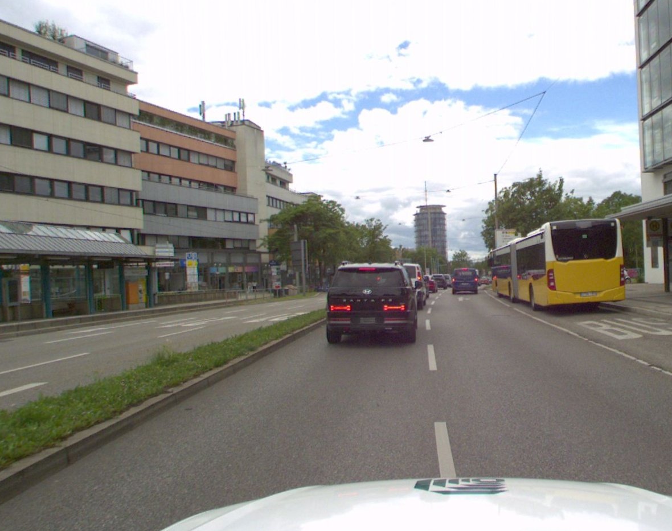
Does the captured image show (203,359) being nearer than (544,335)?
Yes

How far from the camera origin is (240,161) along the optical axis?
84.8 meters

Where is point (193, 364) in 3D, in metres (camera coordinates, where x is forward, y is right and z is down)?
(8.70, -1.95, 1.44)

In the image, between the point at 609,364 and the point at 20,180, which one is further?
the point at 20,180

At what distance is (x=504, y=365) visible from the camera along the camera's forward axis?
8.48 meters

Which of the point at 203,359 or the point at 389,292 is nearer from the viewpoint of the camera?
the point at 203,359

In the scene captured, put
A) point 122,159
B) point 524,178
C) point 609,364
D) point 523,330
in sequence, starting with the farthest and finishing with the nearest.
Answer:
1. point 122,159
2. point 524,178
3. point 523,330
4. point 609,364

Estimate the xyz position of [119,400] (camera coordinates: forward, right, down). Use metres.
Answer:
(6.37, -2.15, 1.39)

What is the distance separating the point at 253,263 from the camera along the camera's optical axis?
81190 millimetres

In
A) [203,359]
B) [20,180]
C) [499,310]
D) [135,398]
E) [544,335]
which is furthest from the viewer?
[20,180]

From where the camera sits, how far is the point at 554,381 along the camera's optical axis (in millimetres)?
7249

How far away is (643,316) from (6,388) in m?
14.5

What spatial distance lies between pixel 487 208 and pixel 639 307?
40549mm

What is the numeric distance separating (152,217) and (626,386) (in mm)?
66681

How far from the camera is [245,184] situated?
8452 centimetres

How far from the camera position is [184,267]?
237 feet

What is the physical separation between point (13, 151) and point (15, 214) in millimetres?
5029

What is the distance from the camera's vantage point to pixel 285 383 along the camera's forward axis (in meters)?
8.02

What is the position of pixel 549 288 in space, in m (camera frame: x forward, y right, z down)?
(16.71, 6.91, 0.75)

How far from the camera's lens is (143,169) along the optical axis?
7098cm

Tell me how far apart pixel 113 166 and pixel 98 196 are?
320 centimetres

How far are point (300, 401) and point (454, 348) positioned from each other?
15.6 ft

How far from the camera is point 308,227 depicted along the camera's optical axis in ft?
223
